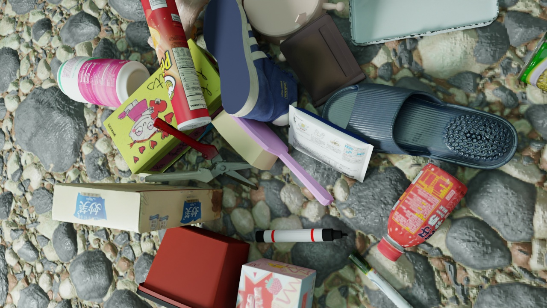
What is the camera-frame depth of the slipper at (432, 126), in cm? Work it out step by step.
Edges: (323, 107), (517, 142)
Physical size parallel to the image plane ≈ 26.9 cm
Size in the image = √((517 − 323)² + (142 − 107)²) = 197 px
Focal length ≈ 390 px
Depth = focal length × physical size ÷ size in the image = 390 × 26.9 ÷ 197 = 53.3 cm
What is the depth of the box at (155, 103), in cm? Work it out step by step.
Edges: (121, 155), (216, 63)
Physical size parallel to the image plane ≈ 22.9 cm
Size in the image = √((216 − 121)² + (155 − 63)²) = 132 px
Depth = focal length × physical size ÷ size in the image = 390 × 22.9 ÷ 132 = 67.7 cm
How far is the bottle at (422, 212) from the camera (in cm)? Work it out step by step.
Edges: (449, 174), (385, 256)
Physical size parallel to the image plane ≈ 14.1 cm
Size in the image = √((449 − 385)² + (256 − 174)²) = 104 px
Depth = focal length × physical size ÷ size in the image = 390 × 14.1 ÷ 104 = 52.9 cm
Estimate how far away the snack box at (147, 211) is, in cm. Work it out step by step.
Edges: (51, 208), (221, 208)
Physical size parallel to the image plane ≈ 26.1 cm
Size in the image = 221 − 51 = 170 px
Depth = focal length × physical size ÷ size in the image = 390 × 26.1 ÷ 170 = 59.9 cm
